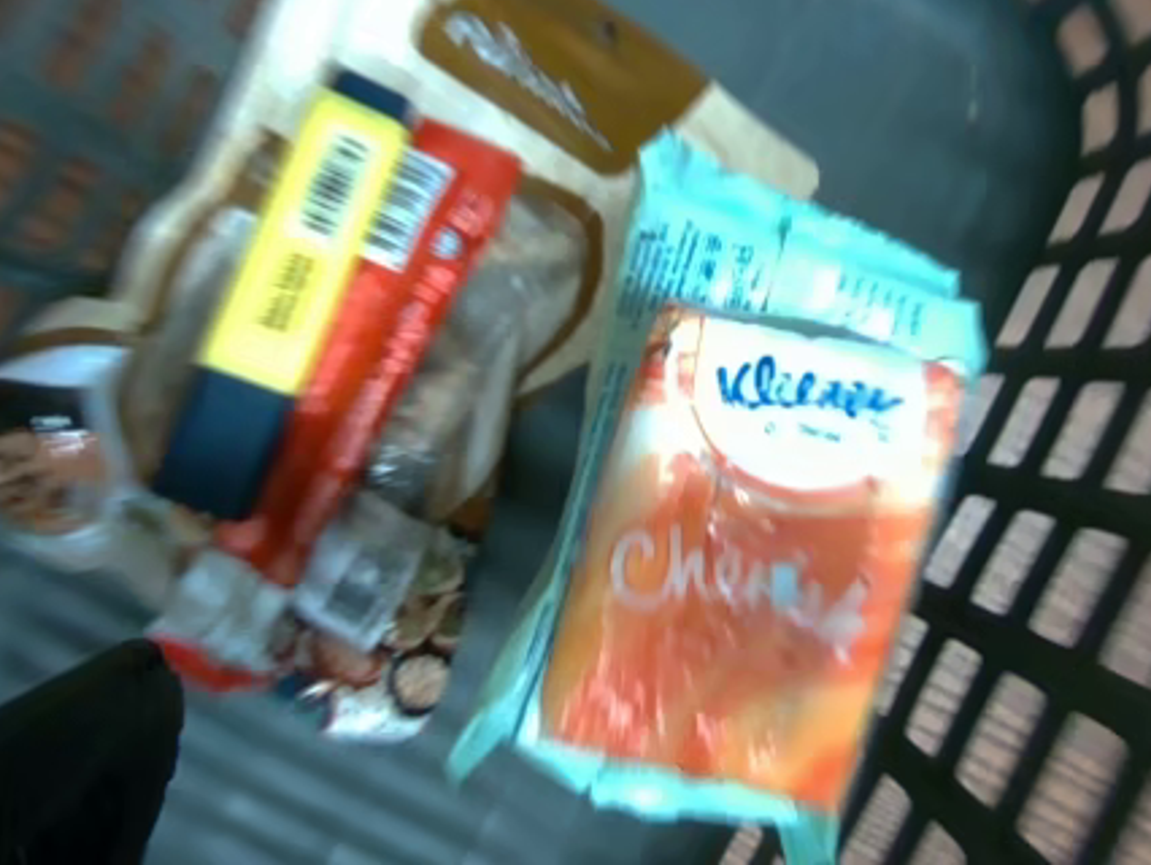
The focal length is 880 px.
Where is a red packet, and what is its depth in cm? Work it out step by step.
Pixel: (457, 177)
Opposite edges: (262, 573), (475, 139)
Apparent size = √((475 - 262)² + (573 - 139)²) = 483 px
Real size ≈ 12.3 cm
Depth = focal length × real size / apparent size = 880 × 12.3 / 483 = 22.4 cm
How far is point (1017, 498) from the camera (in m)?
0.216
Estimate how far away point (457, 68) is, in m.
0.236
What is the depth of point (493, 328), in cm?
23.4
